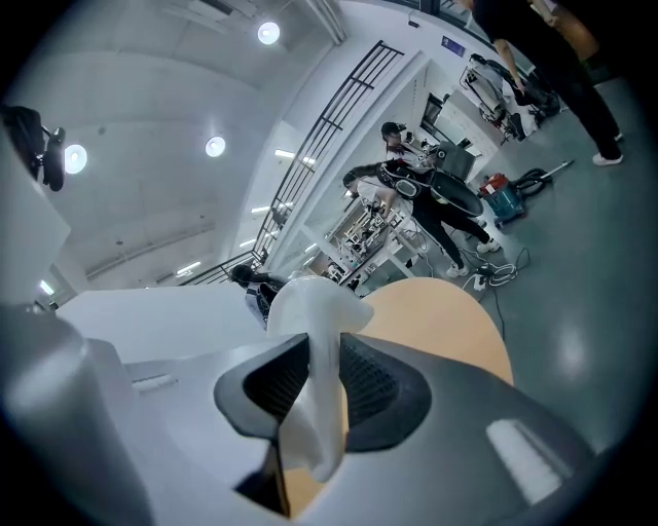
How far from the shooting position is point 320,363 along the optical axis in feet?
0.329
